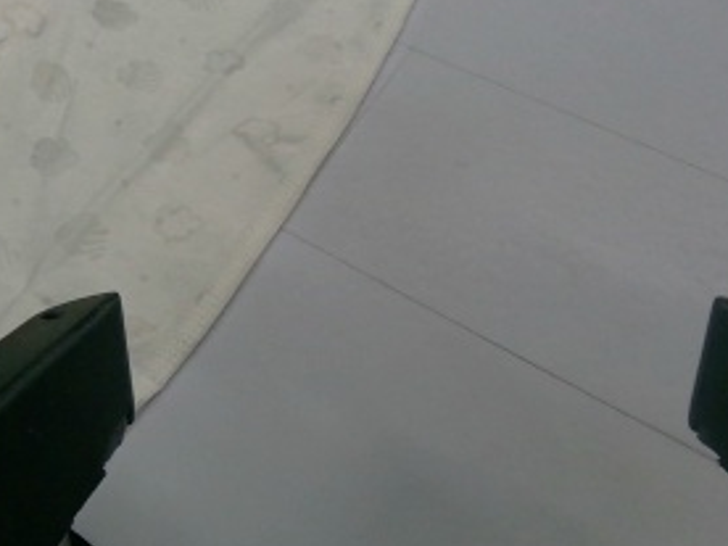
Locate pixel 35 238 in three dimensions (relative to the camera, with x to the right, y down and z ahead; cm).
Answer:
(-11.0, -1.1, 19.0)

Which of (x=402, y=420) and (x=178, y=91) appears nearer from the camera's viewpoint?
(x=402, y=420)

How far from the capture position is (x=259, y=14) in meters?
0.23

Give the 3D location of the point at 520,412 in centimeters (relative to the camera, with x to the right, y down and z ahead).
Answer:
(4.6, 4.1, 16.7)

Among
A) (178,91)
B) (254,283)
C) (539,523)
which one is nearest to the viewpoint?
(539,523)

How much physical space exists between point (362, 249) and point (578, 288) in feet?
0.23

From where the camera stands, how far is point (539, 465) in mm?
161

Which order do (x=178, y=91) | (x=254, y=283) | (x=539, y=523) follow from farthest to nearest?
(x=178, y=91) > (x=254, y=283) > (x=539, y=523)

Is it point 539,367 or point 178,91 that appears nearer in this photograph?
point 539,367

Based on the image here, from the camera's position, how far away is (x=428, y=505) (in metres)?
0.16

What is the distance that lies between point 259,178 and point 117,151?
0.176 ft

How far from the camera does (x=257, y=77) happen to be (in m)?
0.22

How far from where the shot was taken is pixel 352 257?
7.41 inches

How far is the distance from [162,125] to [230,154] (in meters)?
0.03

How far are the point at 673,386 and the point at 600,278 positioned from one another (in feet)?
0.13

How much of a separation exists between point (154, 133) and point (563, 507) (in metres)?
0.18

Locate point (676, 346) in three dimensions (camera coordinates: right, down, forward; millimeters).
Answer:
(94, 22, 174)

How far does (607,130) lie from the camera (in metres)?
0.21

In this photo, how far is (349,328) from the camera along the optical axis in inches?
7.01

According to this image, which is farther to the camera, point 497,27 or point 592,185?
point 497,27

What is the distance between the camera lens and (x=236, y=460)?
0.16 m

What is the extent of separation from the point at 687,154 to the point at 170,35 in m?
0.20

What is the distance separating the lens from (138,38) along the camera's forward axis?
22.7 centimetres
